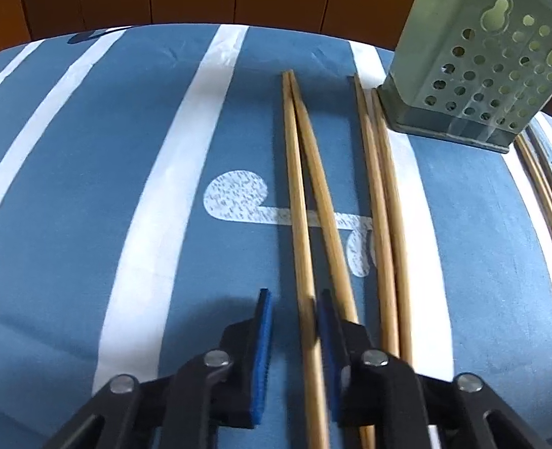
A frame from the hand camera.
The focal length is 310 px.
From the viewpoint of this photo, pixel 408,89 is 0.180 m away.
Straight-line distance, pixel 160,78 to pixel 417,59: 0.183 m.
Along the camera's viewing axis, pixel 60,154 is 0.160 m out.
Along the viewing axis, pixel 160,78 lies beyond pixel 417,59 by 0.043 m.
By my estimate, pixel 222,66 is 0.221 m from the camera.
